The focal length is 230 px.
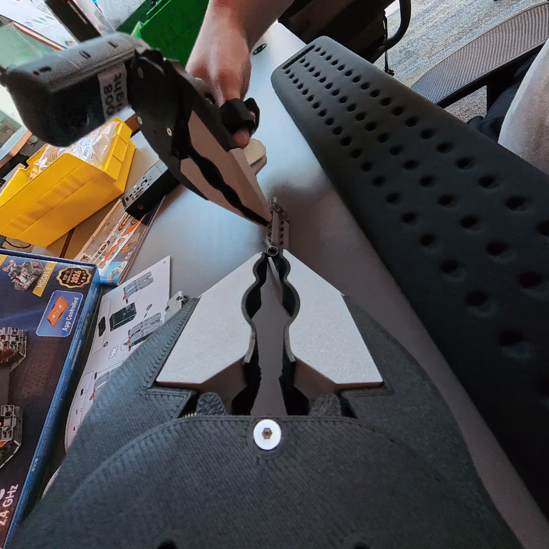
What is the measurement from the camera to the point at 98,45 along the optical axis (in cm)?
16.8

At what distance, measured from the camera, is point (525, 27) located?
1.090 feet

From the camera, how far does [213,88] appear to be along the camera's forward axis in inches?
7.86

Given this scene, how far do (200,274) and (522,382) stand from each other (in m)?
0.250

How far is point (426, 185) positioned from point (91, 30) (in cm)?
129.6

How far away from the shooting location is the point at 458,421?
118 mm

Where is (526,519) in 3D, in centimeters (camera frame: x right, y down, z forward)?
(10.5, 10.2, 9.6)

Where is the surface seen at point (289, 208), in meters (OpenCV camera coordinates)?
(0.016, -0.069, 0.239)

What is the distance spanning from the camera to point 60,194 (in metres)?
0.433

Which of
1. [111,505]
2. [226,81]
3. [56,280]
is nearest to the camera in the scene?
[111,505]

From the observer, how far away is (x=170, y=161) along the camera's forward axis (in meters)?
0.225

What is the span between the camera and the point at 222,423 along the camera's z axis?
2.05 inches

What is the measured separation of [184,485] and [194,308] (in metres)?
0.055

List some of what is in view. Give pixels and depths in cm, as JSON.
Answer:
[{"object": "black module", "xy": [148, 190], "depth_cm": 35.9}, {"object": "small pin", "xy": [271, 251], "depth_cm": 14.1}, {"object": "blue box", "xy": [38, 341], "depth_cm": 23.3}, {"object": "black foam mat", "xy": [431, 178], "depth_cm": 16.2}, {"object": "table", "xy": [208, 231], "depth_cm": 28.4}, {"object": "yellow bin", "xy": [59, 184], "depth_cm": 41.7}]

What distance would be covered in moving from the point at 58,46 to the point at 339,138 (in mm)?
1278

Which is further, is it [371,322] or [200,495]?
[371,322]

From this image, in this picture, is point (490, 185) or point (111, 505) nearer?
point (111, 505)

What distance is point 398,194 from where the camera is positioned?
16.7 cm
